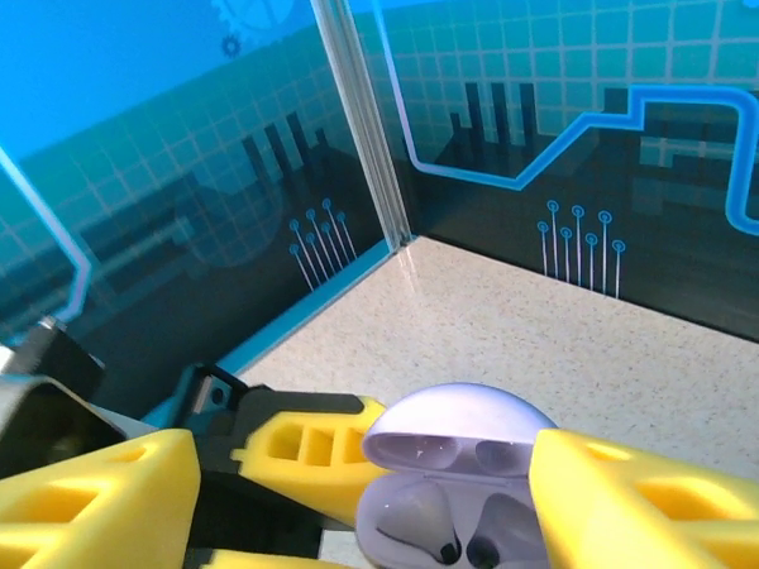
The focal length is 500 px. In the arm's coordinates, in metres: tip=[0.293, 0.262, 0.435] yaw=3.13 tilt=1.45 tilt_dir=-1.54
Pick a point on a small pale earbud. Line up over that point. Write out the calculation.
Small pale earbud: pixel (418, 517)
Going straight down, the gripper lands at: (402, 540)
Gap right in the image ≈ 0.004 m
Gap up in the image ≈ 0.004 m
Image right, in the arm's axes = (cos(yaw), sin(yaw)) = (cos(3.13), sin(3.13)) = (-1.000, 0.012)
Image up, in the arm's axes = (-sin(yaw), cos(yaw)) = (-0.012, -1.000)
Move = gap right × image right + gap up × image up = 0.004 × (-1.000, 0.012) + 0.004 × (-0.012, -1.000) = (-0.004, -0.004) m
New position = tip + move = (0.293, 0.262) + (-0.004, -0.004) = (0.289, 0.258) m
Distance to move = √((-0.004)² + (-0.004)²) = 0.006 m
Lined up before moving (within 0.02 m)? 0.006 < 0.02, so yes
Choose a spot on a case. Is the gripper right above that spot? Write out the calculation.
Case: pixel (453, 441)
Going straight down, the gripper lands at: (402, 540)
Gap right in the image ≈ 0.016 m
Gap up in the image ≈ 0.011 m
Image right, in the arm's axes = (cos(yaw), sin(yaw)) = (cos(3.13), sin(3.13)) = (-1.000, 0.012)
Image up, in the arm's axes = (-sin(yaw), cos(yaw)) = (-0.012, -1.000)
Move = gap right × image right + gap up × image up = 0.016 × (-1.000, 0.012) + 0.011 × (-0.012, -1.000) = (-0.016, -0.011) m
New position = tip + move = (0.293, 0.262) + (-0.016, -0.011) = (0.277, 0.251) m
Distance to move = √((-0.016)² + (-0.011)²) = 0.019 m
Lined up (within 0.02 m)? 0.019 < 0.02, so yes
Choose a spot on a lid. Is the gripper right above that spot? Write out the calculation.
Lid: pixel (476, 430)
Going straight down, the gripper lands at: (402, 540)
Gap right in the image ≈ 0.021 m
Gap up in the image ≈ 0.009 m
Image right, in the arm's axes = (cos(yaw), sin(yaw)) = (cos(3.13), sin(3.13)) = (-1.000, 0.012)
Image up, in the arm's axes = (-sin(yaw), cos(yaw)) = (-0.012, -1.000)
Move = gap right × image right + gap up × image up = 0.021 × (-1.000, 0.012) + 0.009 × (-0.012, -1.000) = (-0.021, -0.009) m
New position = tip + move = (0.293, 0.262) + (-0.021, -0.009) = (0.272, 0.253) m
Distance to move = √((-0.021)² + (-0.009)²) = 0.023 m
Lined up (within 0.02 m)? 0.023 ≥ 0.02, so no
